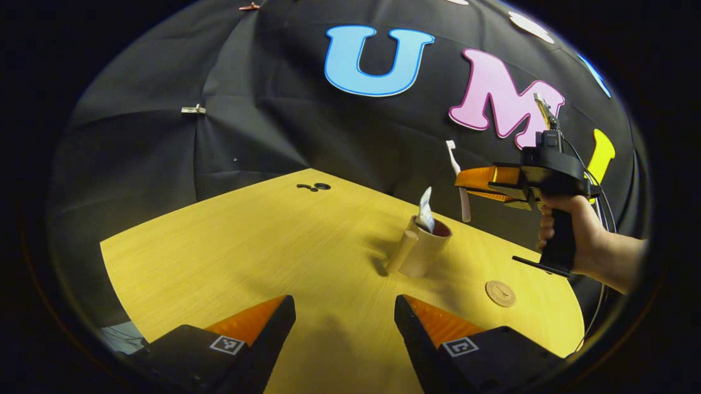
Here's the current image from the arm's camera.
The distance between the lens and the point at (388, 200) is 61.9 cm.
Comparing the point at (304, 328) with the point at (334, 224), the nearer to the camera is the point at (304, 328).
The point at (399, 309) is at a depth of 12.5 cm.
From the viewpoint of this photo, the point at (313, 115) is 62.3 cm away.
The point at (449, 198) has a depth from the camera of 57.8 cm.
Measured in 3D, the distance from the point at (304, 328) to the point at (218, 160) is 71.9 cm.
